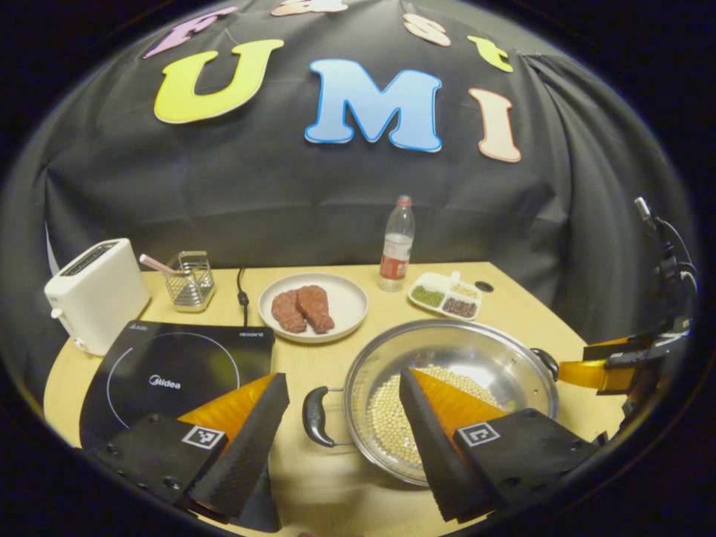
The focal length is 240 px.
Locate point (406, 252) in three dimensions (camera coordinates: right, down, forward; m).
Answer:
(0.103, -0.038, 0.490)

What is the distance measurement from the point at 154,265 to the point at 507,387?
63.4 centimetres

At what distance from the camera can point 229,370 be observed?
240 millimetres

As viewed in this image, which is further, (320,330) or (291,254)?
(291,254)

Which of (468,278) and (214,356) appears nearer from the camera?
(214,356)

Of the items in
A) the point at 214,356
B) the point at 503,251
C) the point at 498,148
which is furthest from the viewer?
the point at 503,251

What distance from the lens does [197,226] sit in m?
0.500

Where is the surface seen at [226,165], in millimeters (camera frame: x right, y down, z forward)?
(-301, -275, 446)

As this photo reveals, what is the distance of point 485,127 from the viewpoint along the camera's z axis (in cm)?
50.7

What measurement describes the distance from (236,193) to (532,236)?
0.936 metres

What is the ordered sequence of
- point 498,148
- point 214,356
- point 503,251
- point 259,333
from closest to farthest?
point 214,356 → point 259,333 → point 498,148 → point 503,251

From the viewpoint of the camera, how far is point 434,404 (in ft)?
0.337

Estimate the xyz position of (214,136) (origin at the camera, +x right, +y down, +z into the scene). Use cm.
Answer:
(-32.7, -35.5, 40.1)

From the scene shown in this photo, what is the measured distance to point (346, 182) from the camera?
0.525m

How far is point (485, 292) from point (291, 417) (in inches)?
20.14

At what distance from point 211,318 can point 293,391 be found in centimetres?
24.7

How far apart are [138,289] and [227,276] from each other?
0.795 ft

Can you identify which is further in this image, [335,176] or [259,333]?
[335,176]

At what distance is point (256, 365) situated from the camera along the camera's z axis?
256 mm

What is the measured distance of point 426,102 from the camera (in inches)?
18.21

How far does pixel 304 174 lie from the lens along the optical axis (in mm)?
499

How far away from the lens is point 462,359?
31.2 centimetres

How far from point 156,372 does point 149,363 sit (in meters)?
0.025
